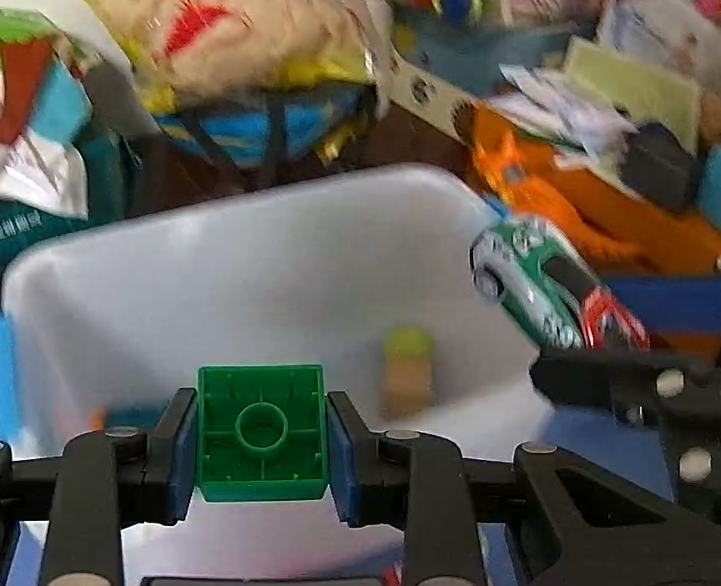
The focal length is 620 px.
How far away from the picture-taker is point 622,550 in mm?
69

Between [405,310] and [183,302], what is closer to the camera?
[183,302]

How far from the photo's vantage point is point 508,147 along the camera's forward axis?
0.519m

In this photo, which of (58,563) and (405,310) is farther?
(405,310)

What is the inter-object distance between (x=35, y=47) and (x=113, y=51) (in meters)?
0.201

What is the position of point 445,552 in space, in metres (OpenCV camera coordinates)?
(0.011, 0.032, 0.073)

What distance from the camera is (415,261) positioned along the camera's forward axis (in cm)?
40.5

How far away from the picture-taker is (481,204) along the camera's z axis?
13.87 inches

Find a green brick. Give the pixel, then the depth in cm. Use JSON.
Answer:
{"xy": [261, 435], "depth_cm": 13.8}

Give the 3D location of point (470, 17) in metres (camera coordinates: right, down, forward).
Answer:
(0.115, -0.265, 0.562)

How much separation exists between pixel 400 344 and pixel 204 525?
21.5cm

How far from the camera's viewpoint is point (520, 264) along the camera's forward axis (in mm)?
184

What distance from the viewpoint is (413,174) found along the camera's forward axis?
0.374 meters

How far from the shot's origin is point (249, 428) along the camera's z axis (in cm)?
13.7

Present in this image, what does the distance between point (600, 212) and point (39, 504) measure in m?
0.487

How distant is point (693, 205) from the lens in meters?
0.439

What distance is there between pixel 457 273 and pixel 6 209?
0.362 m

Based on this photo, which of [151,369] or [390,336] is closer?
[151,369]
